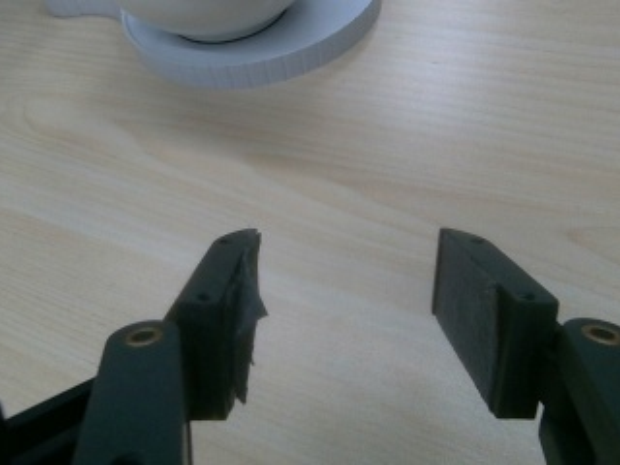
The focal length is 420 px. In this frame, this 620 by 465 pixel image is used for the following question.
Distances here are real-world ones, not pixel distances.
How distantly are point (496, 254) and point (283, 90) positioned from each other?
0.173 m

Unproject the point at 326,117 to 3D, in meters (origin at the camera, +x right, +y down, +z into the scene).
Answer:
(0.008, -0.059, 0.215)

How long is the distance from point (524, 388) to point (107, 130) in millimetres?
232

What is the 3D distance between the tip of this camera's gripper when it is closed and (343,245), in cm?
6.1

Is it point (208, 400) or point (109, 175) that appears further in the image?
point (109, 175)

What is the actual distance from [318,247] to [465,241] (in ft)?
0.285

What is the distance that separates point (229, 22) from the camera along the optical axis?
0.214 metres

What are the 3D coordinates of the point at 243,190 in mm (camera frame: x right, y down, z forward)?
(-31, -19, 196)

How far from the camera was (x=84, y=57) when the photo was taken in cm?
27.3

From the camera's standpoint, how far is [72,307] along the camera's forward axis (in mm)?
174

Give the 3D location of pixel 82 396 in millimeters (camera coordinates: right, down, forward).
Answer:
(-36, 26, 65)

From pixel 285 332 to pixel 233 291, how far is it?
0.080 meters

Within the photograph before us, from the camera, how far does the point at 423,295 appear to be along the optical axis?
157 millimetres

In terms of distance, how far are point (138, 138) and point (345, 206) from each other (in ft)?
0.397

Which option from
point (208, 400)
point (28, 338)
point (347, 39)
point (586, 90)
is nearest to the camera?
point (208, 400)

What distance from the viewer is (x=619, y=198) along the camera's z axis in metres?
0.169

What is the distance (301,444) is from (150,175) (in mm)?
144

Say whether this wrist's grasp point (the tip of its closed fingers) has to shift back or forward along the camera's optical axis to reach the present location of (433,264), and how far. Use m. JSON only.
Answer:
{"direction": "forward", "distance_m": 0.051}

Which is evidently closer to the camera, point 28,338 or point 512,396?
point 512,396

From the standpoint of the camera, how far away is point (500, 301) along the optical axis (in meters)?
0.075

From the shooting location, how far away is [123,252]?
0.608 ft

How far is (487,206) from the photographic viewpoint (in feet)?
0.572

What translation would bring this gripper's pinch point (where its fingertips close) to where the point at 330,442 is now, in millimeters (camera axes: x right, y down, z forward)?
(-2, 59, 23)

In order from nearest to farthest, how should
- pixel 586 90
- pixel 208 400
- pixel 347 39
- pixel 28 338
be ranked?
pixel 208 400 < pixel 28 338 < pixel 586 90 < pixel 347 39

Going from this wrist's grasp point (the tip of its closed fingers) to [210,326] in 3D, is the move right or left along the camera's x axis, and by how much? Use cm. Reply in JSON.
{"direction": "left", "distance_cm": 2.6}

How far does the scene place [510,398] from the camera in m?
0.076

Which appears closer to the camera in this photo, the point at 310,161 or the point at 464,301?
the point at 464,301
